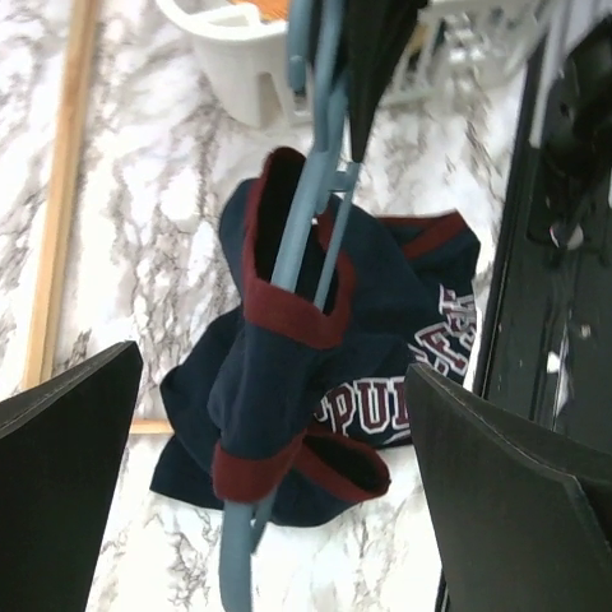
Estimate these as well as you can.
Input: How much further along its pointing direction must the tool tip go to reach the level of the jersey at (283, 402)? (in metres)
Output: 0.023 m forward.
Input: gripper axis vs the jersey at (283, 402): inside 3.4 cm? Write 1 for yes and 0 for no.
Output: 0
